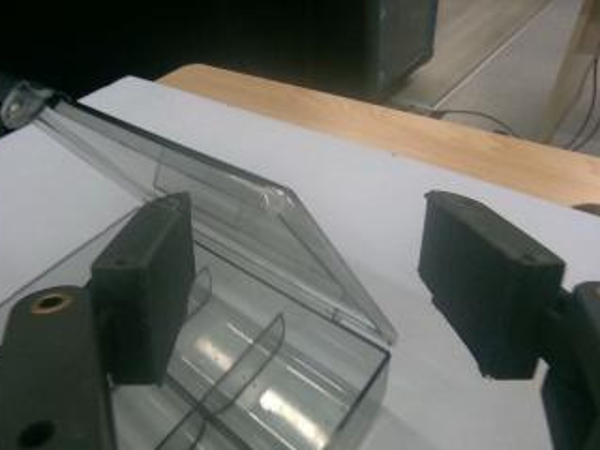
Depth check: which is nearer the camera, pixel (409, 417) or pixel (396, 179)?
pixel (409, 417)

Can you measure pixel (443, 117) to the box located at (257, 374)? No need to be exact.
1623 millimetres

Compared with pixel (522, 117), is the box located at (257, 374) closer to the camera?
yes

How far is pixel (299, 370) to pixel (522, 117)? No need to be exact.
1674 millimetres

Which would the camera see as farther away: pixel (40, 94) or pixel (299, 370)?
pixel (299, 370)

Could you estimate how far pixel (557, 165) is from the camera? No need to be exact.
348 millimetres

What's the z-distance of pixel (443, 117) from the camera? No need to be exact.
1640 millimetres

